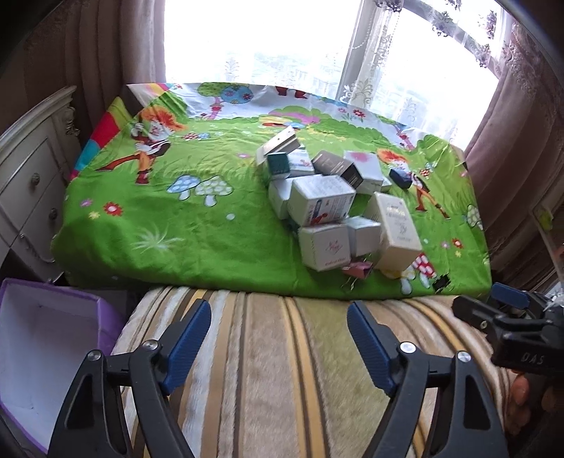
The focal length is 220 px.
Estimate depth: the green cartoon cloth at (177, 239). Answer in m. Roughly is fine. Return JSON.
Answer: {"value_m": 0.24}
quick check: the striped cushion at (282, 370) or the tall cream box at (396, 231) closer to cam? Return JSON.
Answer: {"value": "striped cushion"}
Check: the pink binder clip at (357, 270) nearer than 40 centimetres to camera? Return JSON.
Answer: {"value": true}
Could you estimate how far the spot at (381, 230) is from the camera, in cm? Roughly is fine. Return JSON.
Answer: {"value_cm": 24}
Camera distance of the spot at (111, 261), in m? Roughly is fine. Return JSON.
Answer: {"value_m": 0.21}
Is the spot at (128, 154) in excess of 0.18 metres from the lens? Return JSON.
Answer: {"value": true}
